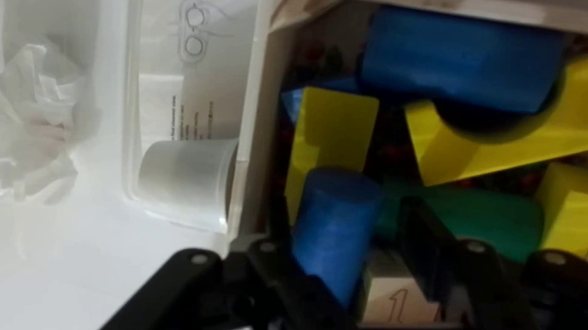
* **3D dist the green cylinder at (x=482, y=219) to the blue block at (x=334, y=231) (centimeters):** 6.0
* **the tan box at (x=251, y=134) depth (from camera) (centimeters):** 15.0
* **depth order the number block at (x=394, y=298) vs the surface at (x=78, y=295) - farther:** surface at (x=78, y=295)
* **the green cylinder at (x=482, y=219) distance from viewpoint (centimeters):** 17.7
